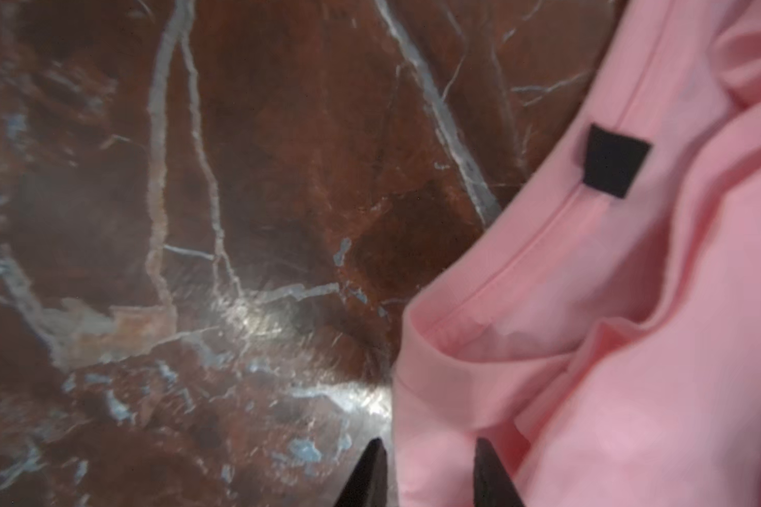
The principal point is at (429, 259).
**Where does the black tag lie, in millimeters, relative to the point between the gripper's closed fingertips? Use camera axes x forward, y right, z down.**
4, 53, -80

